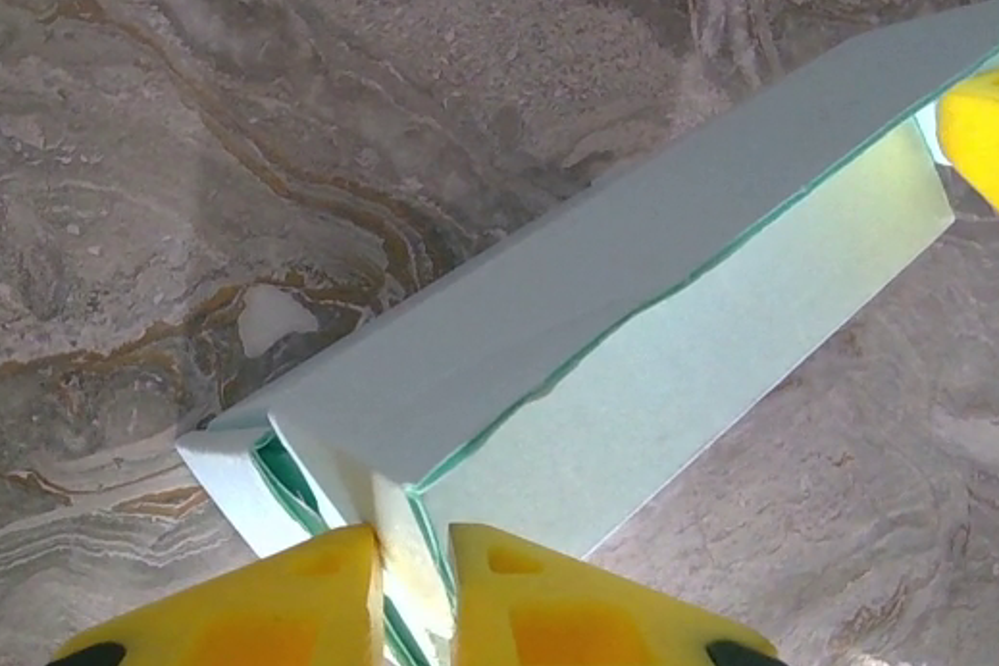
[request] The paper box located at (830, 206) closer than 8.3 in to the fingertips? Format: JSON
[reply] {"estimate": true}
